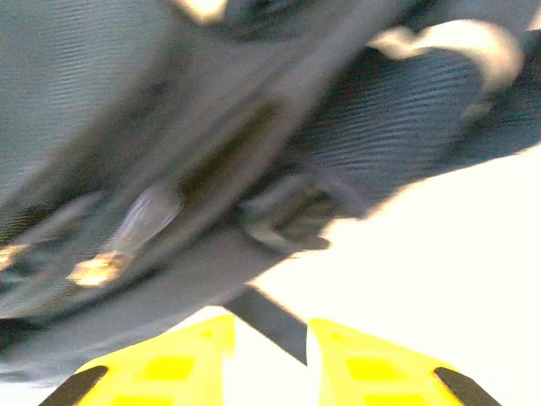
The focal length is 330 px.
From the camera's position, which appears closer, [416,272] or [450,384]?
[450,384]

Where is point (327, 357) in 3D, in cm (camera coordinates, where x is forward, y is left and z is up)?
(7.1, -1.2, -3.2)

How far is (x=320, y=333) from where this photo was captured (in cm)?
8.1

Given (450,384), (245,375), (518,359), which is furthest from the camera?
(245,375)

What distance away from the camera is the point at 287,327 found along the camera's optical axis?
0.670 feet

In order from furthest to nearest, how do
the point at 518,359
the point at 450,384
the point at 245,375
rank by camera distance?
the point at 245,375 > the point at 518,359 > the point at 450,384

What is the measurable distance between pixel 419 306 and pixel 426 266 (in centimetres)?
2.3

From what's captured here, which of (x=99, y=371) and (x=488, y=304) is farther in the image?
(x=488, y=304)

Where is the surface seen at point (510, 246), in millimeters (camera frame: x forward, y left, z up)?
(178, -130, -22)

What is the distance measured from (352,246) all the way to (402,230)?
0.030 meters

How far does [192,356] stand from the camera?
0.235ft

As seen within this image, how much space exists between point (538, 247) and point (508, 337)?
0.050m

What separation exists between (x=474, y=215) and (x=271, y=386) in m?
0.155

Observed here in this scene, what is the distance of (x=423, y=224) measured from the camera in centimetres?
19.2

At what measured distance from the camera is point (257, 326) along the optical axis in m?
0.209

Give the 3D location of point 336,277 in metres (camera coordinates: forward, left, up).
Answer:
(0.201, -0.040, -0.044)

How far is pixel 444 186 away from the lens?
192 millimetres

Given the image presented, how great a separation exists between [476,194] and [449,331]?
3.05 inches

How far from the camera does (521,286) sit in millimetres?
173

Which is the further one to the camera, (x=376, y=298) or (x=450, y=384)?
(x=376, y=298)

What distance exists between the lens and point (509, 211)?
18.1cm

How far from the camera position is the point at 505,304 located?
174mm

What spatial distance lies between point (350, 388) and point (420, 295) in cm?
14.5
